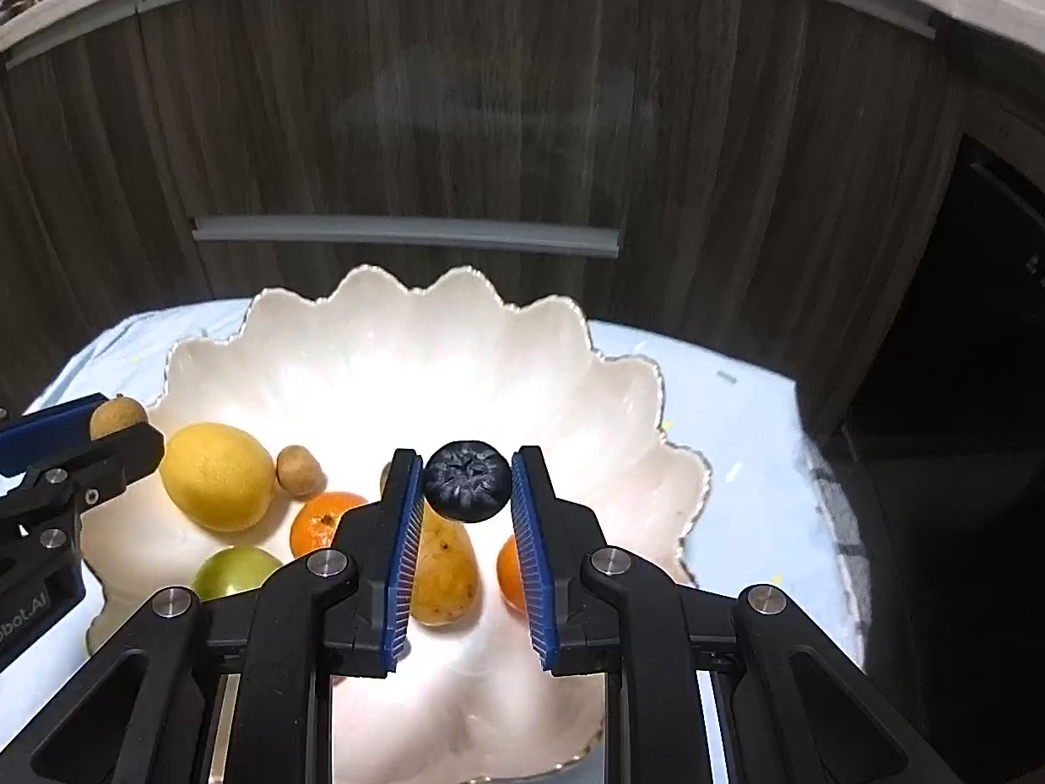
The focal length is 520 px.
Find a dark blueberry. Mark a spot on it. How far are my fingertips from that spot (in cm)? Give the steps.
Where the fingertips would meet: pixel (469, 472), depth ≈ 12.9 cm
Dark blueberry: pixel (468, 482), depth ≈ 11.3 cm
Forward = object depth - fingertip depth = 11.3 - 12.9 = -1.6 cm
Right of the fingertips ≈ 0.0 cm
Down from the fingertips ≈ -0.2 cm
Total distance = sqrt(forward^2 + right^2 + down^2) = sqrt((-1.6)^2 + 0.0^2 + (-0.2)^2) = 1.6 cm
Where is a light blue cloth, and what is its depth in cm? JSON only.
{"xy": [764, 527], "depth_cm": 22.6}
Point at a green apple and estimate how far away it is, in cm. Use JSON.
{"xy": [235, 570], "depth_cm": 18.1}
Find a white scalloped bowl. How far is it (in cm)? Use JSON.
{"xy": [375, 368], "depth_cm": 30.9}
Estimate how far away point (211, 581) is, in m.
0.18
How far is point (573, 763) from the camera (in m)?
0.11
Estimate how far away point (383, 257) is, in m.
0.64
